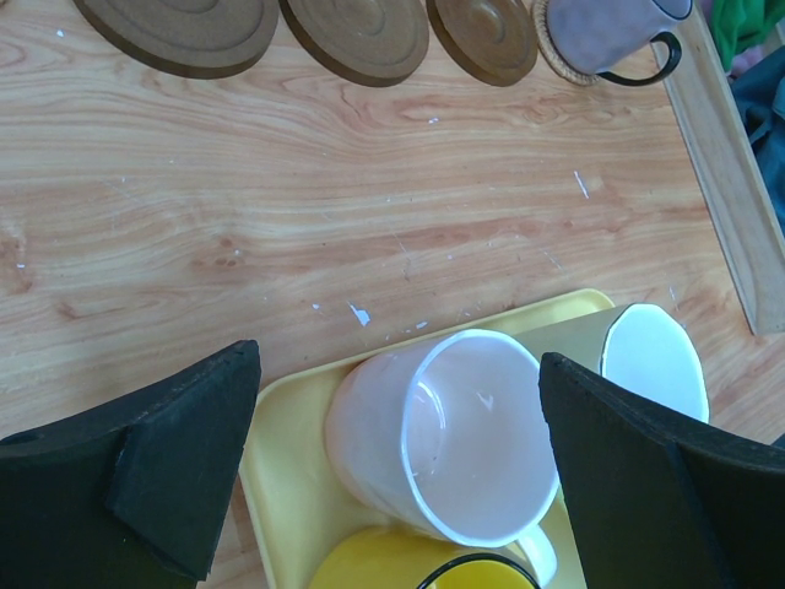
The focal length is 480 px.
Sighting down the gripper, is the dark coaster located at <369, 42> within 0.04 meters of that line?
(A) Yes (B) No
A

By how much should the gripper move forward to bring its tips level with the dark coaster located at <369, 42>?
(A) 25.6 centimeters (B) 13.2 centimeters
A

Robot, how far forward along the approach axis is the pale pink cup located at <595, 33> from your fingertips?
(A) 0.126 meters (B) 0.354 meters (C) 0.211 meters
B

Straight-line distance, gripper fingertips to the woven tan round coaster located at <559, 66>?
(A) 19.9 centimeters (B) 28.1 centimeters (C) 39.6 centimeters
C

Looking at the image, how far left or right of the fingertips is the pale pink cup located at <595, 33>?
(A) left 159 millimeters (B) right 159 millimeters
B

